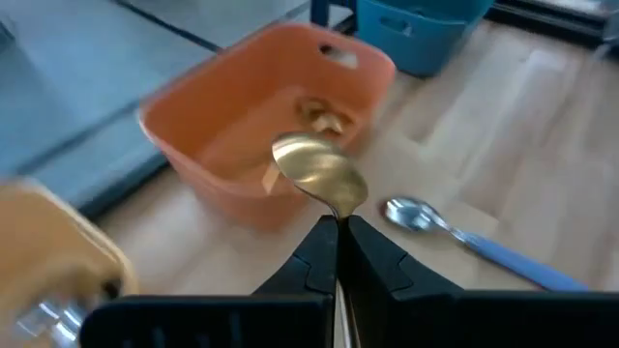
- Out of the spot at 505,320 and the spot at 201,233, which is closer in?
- The spot at 505,320.
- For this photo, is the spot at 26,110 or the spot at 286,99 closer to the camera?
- It's the spot at 286,99.
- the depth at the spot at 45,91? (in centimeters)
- 175.5 cm from the camera.
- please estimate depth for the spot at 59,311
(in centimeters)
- 22.0 cm, roughly.
